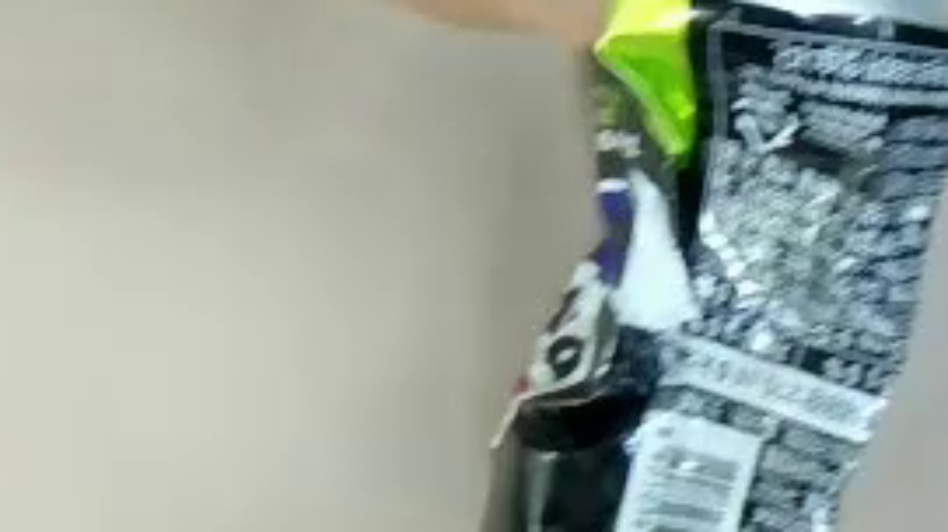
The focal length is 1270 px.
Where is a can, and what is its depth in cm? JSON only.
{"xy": [718, 362], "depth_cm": 16.2}
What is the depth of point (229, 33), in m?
0.197
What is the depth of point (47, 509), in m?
0.231
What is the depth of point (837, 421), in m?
0.161
